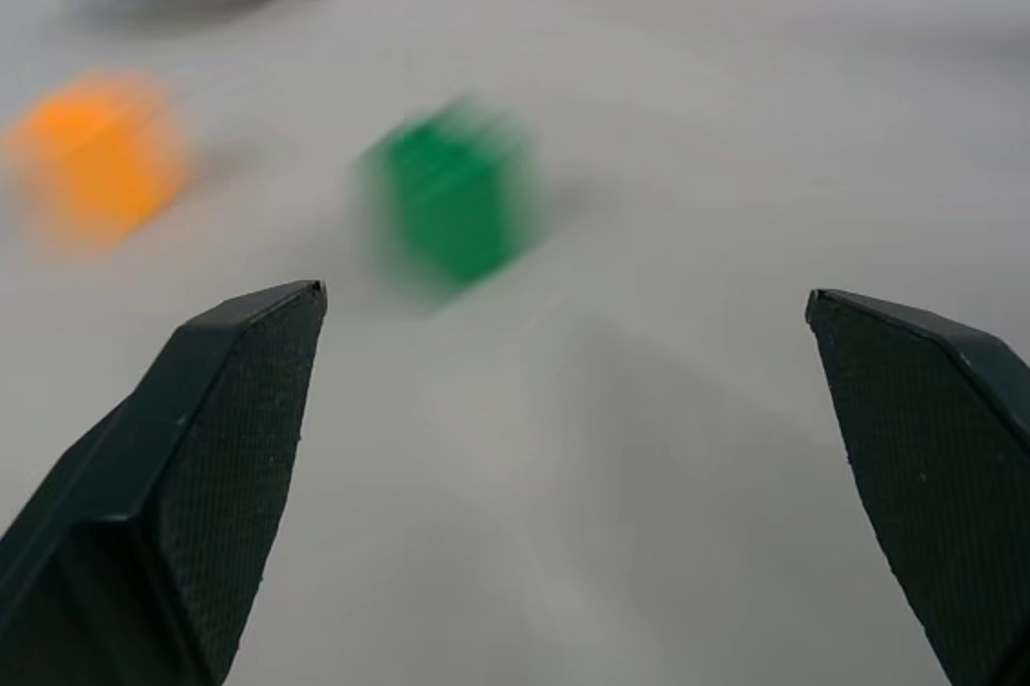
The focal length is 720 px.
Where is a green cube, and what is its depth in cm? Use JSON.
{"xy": [450, 190], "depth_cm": 18.8}
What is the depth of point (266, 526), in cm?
7.9
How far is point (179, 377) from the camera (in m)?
0.07
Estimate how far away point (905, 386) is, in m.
0.08
